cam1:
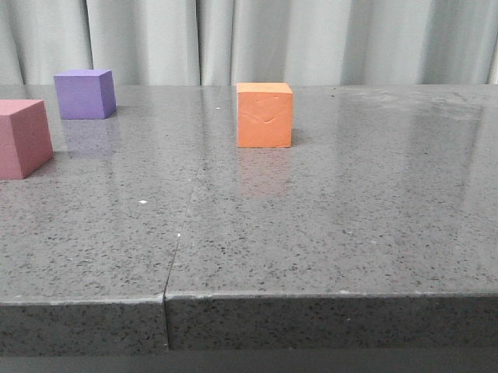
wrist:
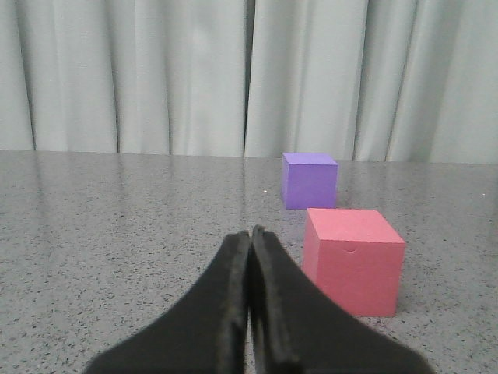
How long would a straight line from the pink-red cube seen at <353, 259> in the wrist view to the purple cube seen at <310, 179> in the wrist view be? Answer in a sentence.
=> I get 0.207m.
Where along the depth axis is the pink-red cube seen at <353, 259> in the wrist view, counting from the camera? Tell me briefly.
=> 0.267m or so.
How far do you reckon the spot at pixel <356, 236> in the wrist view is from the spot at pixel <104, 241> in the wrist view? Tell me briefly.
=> Roughly 0.246m in a straight line.
